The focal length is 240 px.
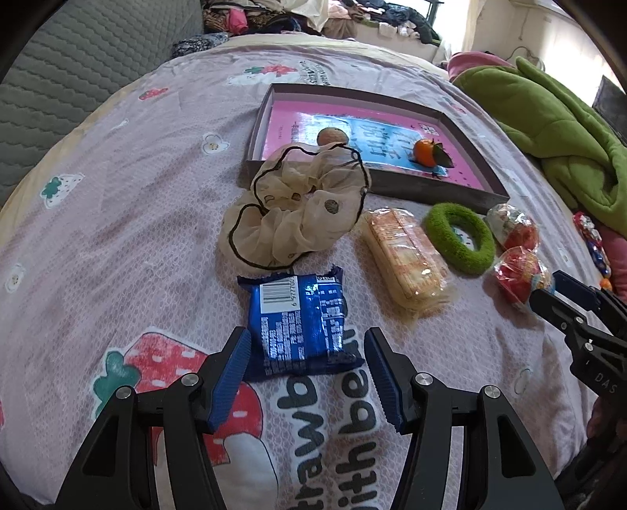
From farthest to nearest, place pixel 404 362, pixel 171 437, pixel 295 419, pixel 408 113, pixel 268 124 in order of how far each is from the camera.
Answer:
pixel 408 113, pixel 268 124, pixel 295 419, pixel 404 362, pixel 171 437

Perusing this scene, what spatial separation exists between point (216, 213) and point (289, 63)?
1.709 ft

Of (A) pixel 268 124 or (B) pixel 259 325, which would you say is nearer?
(B) pixel 259 325

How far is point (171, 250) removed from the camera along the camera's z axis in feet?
0.509

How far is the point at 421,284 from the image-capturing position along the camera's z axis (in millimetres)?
134

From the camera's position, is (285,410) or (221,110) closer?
(285,410)

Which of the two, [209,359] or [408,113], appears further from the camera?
[408,113]

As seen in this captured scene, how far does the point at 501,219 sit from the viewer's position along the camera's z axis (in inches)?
7.27

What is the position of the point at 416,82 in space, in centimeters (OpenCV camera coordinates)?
(29.1, -50.8, 46.6)

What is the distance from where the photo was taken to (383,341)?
0.099m

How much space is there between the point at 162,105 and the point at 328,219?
1.313ft

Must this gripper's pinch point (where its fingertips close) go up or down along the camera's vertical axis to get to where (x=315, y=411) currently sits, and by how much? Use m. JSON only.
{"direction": "down", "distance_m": 0.042}

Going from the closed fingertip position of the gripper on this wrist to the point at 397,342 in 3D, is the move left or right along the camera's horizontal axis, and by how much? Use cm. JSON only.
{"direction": "right", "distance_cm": 5.5}

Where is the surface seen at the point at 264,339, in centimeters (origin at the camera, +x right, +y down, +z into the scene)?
(-2.3, 3.6, 12.0)

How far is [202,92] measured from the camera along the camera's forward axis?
0.316 meters

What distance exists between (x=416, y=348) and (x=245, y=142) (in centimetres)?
25.8

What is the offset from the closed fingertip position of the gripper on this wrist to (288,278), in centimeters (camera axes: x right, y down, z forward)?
(-1.2, -2.9, 0.8)

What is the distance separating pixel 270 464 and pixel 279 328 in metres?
0.079

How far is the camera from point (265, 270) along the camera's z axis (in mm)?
146

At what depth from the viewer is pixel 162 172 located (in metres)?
0.197

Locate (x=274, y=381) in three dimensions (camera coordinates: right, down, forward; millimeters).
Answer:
(-20, 62, 123)

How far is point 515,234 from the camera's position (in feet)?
0.564

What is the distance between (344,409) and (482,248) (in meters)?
0.171

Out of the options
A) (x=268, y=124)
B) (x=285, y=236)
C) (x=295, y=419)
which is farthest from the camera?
(x=268, y=124)

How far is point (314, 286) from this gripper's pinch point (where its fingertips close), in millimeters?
26

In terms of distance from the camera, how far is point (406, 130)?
0.300 m

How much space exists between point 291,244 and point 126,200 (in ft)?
0.571
